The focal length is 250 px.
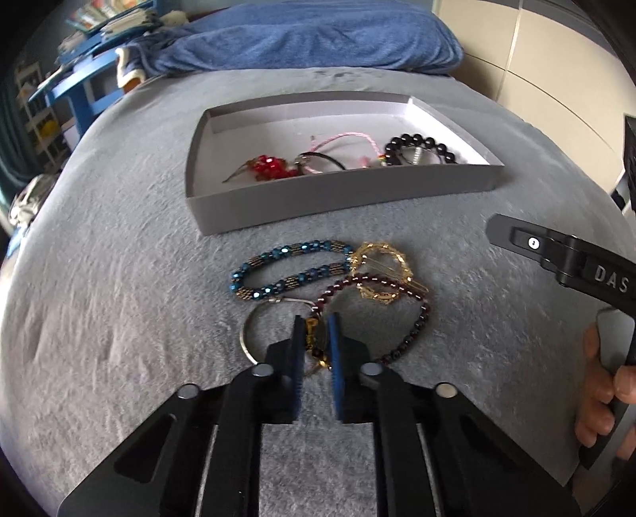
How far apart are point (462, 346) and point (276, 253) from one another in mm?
127

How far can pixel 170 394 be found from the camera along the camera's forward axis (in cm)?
9.7

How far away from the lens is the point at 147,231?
0.164 metres

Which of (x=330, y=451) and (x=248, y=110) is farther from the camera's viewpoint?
(x=248, y=110)

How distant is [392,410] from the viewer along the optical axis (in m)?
0.057

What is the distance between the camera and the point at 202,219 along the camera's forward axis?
5.69 inches

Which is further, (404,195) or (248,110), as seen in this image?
(248,110)

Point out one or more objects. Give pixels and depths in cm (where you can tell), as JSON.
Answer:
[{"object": "bed", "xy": [119, 247], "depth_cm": 15.3}, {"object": "garnet bracelet", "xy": [413, 330]}, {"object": "silver ring", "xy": [249, 338]}, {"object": "pink cord", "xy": [342, 147]}, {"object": "tray", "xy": [338, 207], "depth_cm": 17.5}, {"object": "gold brooch", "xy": [380, 275], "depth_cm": 14.5}]

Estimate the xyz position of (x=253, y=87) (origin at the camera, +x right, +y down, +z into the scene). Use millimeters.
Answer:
(-134, -363, 400)

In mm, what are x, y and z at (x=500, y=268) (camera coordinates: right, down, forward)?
(141, 4, 152)

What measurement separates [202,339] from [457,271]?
0.544 feet

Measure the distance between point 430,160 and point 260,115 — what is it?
209mm

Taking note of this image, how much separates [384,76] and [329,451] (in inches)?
30.98

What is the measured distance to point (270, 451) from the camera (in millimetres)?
86

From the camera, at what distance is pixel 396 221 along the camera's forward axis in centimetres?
17.5

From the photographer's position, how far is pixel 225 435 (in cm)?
4.7

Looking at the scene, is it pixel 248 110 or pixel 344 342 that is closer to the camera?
pixel 344 342

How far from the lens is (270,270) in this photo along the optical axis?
0.485 feet
